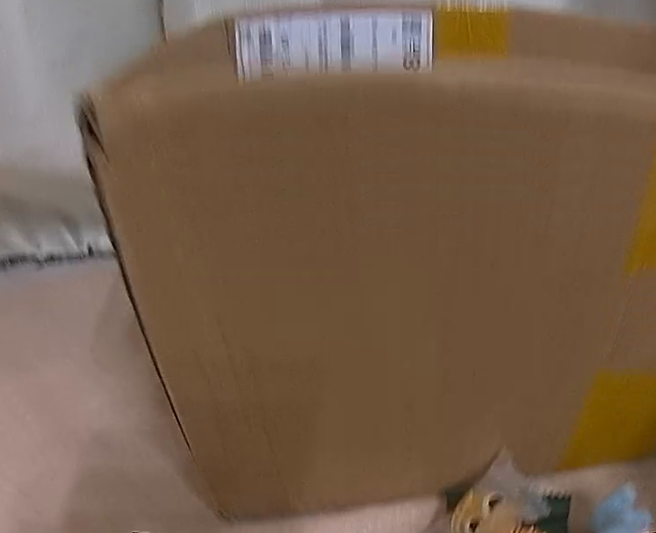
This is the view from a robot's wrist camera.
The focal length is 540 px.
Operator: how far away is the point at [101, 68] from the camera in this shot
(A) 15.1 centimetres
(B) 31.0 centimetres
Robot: (B)
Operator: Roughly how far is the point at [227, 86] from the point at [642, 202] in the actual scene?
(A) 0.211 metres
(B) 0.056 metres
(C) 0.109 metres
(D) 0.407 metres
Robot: (C)
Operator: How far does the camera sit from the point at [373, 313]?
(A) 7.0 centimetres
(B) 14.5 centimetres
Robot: (B)
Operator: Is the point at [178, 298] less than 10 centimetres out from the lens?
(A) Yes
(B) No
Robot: (B)
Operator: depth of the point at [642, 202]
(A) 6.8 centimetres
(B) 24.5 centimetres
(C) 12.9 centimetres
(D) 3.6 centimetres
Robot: (C)
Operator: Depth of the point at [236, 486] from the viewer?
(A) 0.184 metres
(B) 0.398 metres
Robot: (A)
